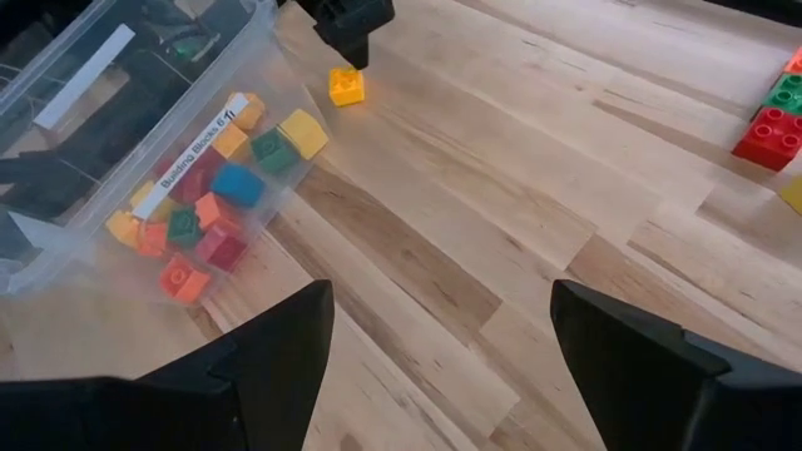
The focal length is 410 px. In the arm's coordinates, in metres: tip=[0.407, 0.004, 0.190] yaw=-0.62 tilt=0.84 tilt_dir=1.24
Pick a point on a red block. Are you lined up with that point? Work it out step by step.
Red block: at (770, 143)
Where the gripper would land, going straight down: (511, 367)
Error right in the image ~ 0.188 m
Error up in the image ~ 0.139 m
Image right, in the arm's axes = (cos(yaw), sin(yaw)) = (cos(-0.62), sin(-0.62)) = (0.814, -0.581)
Image up, in the arm's axes = (-sin(yaw), cos(yaw)) = (0.581, 0.814)
Move = error right * image right + error up * image up = 0.188 * (0.814, -0.581) + 0.139 * (0.581, 0.814) = (0.234, 0.004) m
New position = tip + move = (0.407, 0.004) + (0.234, 0.004) = (0.641, 0.008) m
Distance to move = sqrt(0.234**2 + 0.004**2) = 0.234 m
Lined up (within 0.02 m)? 0.234 >= 0.02, so no
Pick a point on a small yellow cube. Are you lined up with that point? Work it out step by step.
Small yellow cube: at (232, 144)
Where the gripper would land, going straight down: (511, 367)
Error right in the image ~ -0.187 m
Error up in the image ~ 0.160 m
Image right, in the arm's axes = (cos(yaw), sin(yaw)) = (cos(-0.62), sin(-0.62)) = (0.814, -0.581)
Image up, in the arm's axes = (-sin(yaw), cos(yaw)) = (0.581, 0.814)
Move = error right * image right + error up * image up = -0.187 * (0.814, -0.581) + 0.160 * (0.581, 0.814) = (-0.059, 0.239) m
New position = tip + move = (0.407, 0.004) + (-0.059, 0.239) = (0.348, 0.243) m
Distance to move = sqrt((-0.059)**2 + 0.239**2) = 0.246 m
Lined up (within 0.02 m)? 0.246 >= 0.02, so no
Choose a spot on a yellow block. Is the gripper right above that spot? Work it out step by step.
Yellow block: at (298, 127)
Where the gripper would land, going straight down: (511, 367)
Error right in the image ~ -0.161 m
Error up in the image ~ 0.203 m
Image right, in the arm's axes = (cos(yaw), sin(yaw)) = (cos(-0.62), sin(-0.62)) = (0.814, -0.581)
Image up, in the arm's axes = (-sin(yaw), cos(yaw)) = (0.581, 0.814)
Move = error right * image right + error up * image up = -0.161 * (0.814, -0.581) + 0.203 * (0.581, 0.814) = (-0.013, 0.259) m
New position = tip + move = (0.407, 0.004) + (-0.013, 0.259) = (0.394, 0.263) m
Distance to move = sqrt((-0.013)**2 + 0.259**2) = 0.259 m
Lined up (within 0.02 m)? 0.259 >= 0.02, so no
